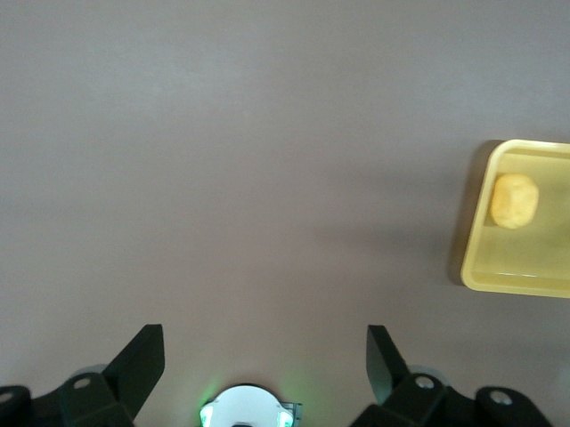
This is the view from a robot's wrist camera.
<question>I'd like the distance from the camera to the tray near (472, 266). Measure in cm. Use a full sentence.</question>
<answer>The tray near (472, 266) lies at roughly 59.7 cm from the camera.</answer>
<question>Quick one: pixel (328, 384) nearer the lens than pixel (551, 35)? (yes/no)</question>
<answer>No.</answer>
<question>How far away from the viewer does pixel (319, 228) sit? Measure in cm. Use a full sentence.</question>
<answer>Measured from the camera, pixel (319, 228) is 59.8 cm away.</answer>
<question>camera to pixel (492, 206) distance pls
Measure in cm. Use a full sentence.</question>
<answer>From where the picture was taken, pixel (492, 206) is about 56.8 cm away.</answer>
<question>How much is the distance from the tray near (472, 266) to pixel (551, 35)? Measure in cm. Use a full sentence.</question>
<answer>From the tray near (472, 266) to pixel (551, 35) it is 37.3 cm.</answer>
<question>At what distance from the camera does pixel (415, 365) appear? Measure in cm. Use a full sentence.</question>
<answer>The photo places pixel (415, 365) at a depth of 66.7 cm.</answer>
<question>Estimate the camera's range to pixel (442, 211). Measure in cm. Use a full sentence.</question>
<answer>The depth of pixel (442, 211) is 58.5 cm.</answer>
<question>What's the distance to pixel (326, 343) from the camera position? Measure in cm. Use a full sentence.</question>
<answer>From the lens, pixel (326, 343) is about 65.9 cm away.</answer>
